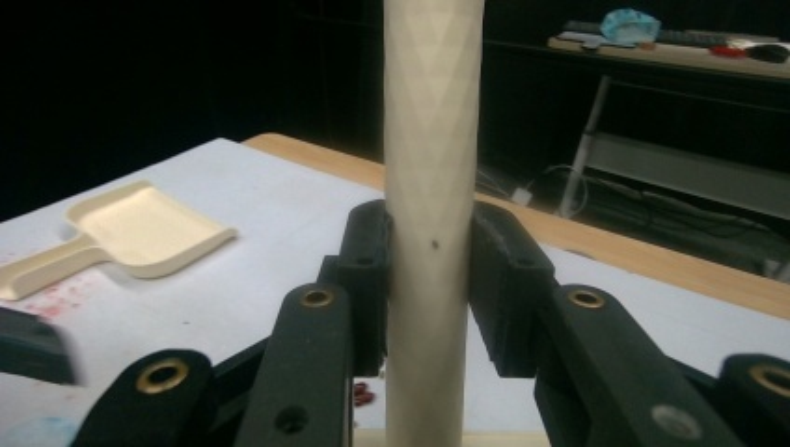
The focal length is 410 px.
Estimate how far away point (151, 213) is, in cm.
45.7
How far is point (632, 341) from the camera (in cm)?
6.1
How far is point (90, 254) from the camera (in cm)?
37.7
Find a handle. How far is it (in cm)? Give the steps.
Pixel: (53, 265)
Endpoints: (43, 251), (55, 281)
Span in the image = √((55 - 43)² + (281 - 251)²) = 32 px
Physical span ≈ 3.0 cm
Distance from the camera = focal length × physical span / span in the image = 410 × 3.0 / 32 = 38.4 cm
